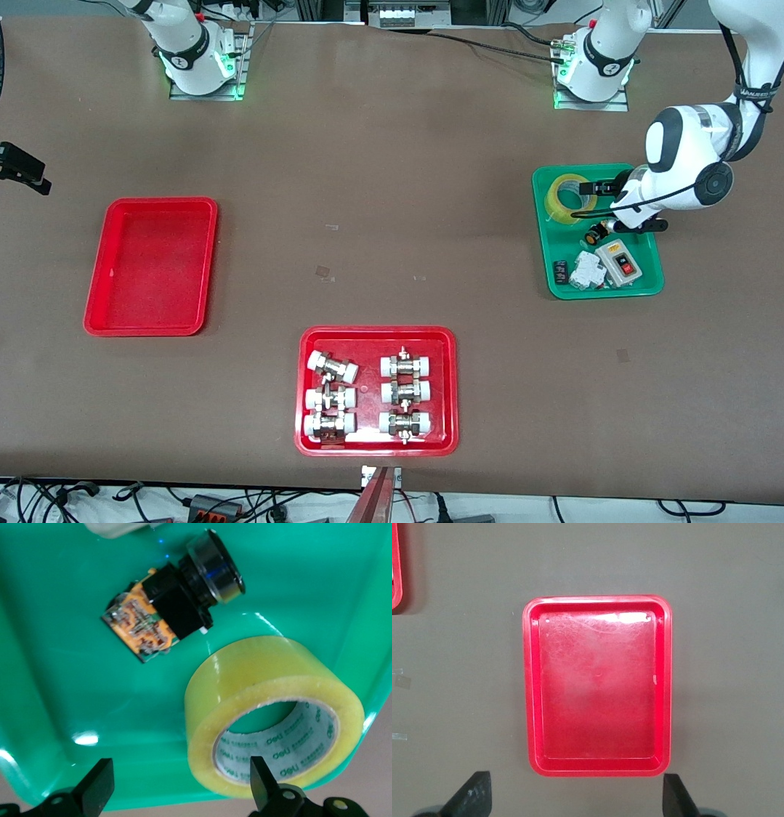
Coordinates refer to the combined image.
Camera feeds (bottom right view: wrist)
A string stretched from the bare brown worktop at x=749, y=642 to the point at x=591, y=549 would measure 34.0 cm.
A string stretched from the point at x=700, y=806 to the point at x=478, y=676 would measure 50.9 cm.
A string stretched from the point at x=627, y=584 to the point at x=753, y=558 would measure 23.2 cm.
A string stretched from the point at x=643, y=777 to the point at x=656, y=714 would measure 13.1 cm.
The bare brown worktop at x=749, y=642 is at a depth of 53.2 cm.
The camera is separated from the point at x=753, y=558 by 51.7 cm.
